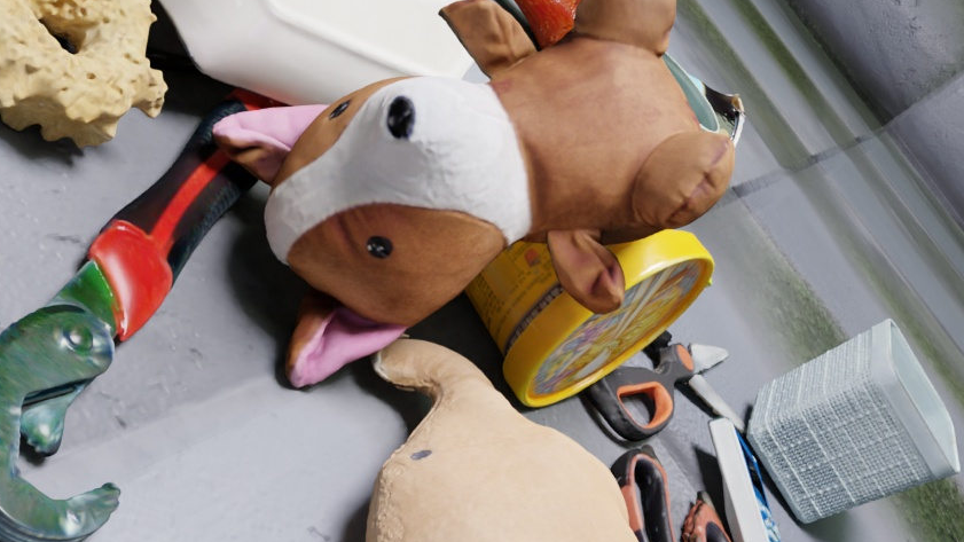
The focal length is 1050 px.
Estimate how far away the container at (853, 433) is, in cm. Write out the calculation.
Endpoints: (770, 477), (936, 389)
Actual size: about 12.7 cm
Apparent size = sqrt((936 - 770)^2 + (477 - 389)^2) = 188 px
Depth = focal length * actual size / apparent size = 1050 * 12.7 / 188 = 70.9 cm
